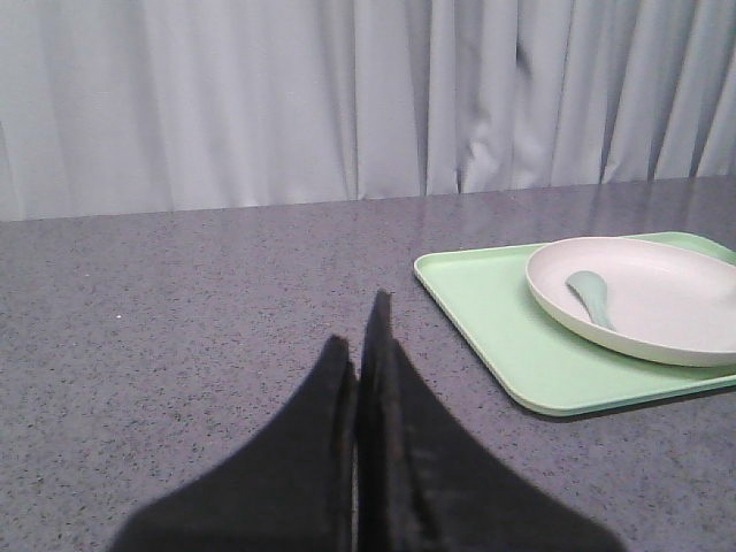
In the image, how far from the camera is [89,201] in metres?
0.74

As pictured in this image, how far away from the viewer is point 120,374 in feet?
1.44

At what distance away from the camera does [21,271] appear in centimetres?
59.7

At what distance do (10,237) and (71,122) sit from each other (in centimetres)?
15.6

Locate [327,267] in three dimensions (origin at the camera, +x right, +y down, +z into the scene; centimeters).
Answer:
(-4.6, 1.9, 62.3)

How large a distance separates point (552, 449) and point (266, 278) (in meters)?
0.33

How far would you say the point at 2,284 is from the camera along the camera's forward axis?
1.876 feet

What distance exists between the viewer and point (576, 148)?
0.92 meters

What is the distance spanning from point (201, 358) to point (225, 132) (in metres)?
0.39

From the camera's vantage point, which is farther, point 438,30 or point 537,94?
point 537,94

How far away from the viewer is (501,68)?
2.677 ft

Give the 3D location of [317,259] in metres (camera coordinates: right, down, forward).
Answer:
(-0.058, 0.010, 0.645)

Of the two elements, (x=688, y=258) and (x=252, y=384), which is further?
(x=688, y=258)

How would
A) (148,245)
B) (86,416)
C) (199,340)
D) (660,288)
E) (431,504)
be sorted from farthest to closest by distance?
1. (148,245)
2. (660,288)
3. (199,340)
4. (86,416)
5. (431,504)

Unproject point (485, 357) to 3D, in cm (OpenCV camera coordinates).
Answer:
(9.3, 8.4, 44.7)

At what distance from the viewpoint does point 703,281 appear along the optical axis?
58.3 centimetres

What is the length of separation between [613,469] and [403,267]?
12.40 inches

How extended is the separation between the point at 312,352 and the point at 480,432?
154mm

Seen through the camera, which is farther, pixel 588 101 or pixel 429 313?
pixel 588 101

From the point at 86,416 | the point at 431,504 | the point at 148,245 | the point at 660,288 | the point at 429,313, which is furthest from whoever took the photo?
the point at 148,245

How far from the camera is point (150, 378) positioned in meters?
0.43

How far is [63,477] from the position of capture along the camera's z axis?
344 mm

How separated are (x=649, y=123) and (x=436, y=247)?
0.49 metres
